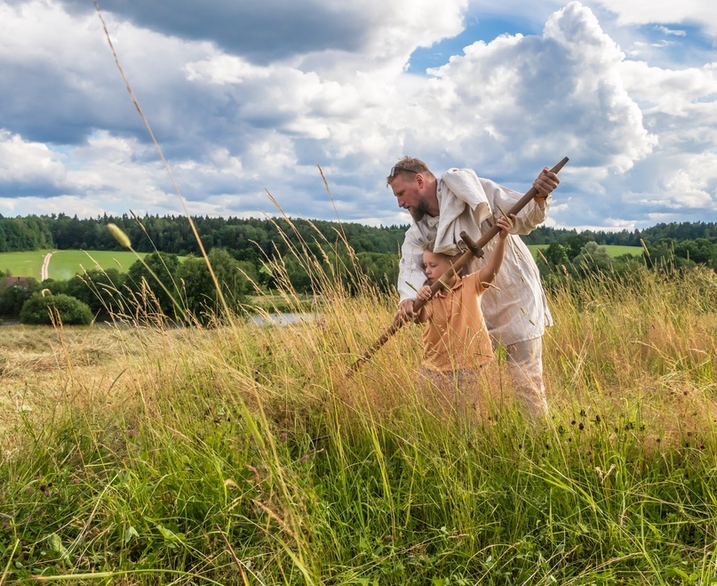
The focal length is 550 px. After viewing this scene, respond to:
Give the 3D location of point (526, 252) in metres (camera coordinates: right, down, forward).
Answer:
(1.14, -0.27, 3.72)

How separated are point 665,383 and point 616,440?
61cm

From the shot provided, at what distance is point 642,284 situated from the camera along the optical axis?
802 cm

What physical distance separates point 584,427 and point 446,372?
0.79m

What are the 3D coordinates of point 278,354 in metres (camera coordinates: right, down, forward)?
(-0.65, 0.50, 4.42)

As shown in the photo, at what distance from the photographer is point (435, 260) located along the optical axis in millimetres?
3395

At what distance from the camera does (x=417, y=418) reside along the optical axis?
2.61 metres

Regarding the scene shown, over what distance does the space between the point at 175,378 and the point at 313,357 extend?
946mm

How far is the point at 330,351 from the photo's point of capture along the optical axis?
341cm

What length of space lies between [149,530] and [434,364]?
166cm

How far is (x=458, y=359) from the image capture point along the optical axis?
2838mm

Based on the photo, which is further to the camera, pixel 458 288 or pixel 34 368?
pixel 34 368

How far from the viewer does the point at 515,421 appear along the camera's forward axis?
2.54m

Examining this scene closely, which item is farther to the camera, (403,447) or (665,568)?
(403,447)

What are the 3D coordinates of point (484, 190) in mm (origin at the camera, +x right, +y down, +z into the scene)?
(867, -703, 3756)

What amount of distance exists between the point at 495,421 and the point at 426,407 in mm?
347

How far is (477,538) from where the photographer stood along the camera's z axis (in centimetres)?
203

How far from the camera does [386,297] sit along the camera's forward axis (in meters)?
6.81

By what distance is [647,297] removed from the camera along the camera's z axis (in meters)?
7.20

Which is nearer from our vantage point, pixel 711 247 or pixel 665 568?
pixel 665 568

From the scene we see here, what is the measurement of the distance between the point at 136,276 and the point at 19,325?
16611 millimetres

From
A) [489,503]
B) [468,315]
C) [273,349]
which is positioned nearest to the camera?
[489,503]

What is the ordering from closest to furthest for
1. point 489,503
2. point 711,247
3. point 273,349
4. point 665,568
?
point 665,568
point 489,503
point 273,349
point 711,247
